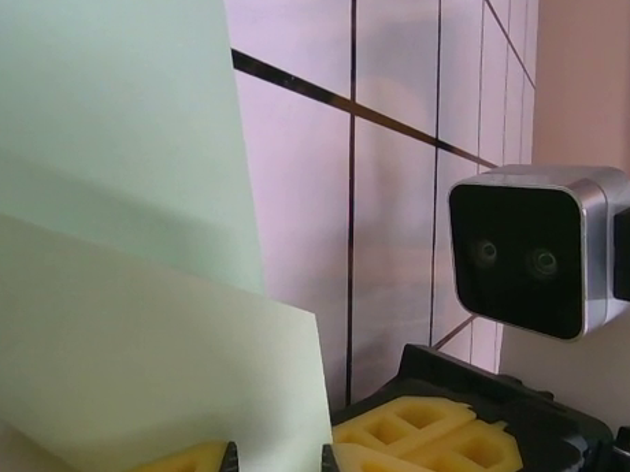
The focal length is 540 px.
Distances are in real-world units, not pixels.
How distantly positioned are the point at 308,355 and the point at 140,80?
0.057 m

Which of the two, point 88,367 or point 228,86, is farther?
point 228,86

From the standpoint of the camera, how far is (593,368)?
0.521 feet

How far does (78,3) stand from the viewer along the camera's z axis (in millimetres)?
79

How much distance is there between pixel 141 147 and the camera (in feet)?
0.298

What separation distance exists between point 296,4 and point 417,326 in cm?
15.1

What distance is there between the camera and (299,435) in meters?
0.104

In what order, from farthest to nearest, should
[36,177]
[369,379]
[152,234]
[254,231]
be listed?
[369,379]
[254,231]
[152,234]
[36,177]

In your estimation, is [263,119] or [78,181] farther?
[263,119]

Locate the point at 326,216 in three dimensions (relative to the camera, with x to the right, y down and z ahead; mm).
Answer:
(3, -5, 156)

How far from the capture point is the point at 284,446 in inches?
4.04

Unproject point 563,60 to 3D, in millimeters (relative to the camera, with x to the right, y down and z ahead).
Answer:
(285, -201, 657)

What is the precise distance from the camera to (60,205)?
0.076 m

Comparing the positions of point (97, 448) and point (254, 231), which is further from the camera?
point (254, 231)

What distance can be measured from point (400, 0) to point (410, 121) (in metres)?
0.044

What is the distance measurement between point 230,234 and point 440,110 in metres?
0.177

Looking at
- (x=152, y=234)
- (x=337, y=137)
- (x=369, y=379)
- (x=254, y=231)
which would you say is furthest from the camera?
(x=369, y=379)

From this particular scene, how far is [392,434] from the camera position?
0.138 m

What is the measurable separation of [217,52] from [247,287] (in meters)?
0.050

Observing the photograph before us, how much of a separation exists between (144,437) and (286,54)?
0.094m

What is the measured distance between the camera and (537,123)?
66.5 cm

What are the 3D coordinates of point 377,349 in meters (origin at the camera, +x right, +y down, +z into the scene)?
(0.022, 0.041, 0.197)

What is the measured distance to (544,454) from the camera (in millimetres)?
126
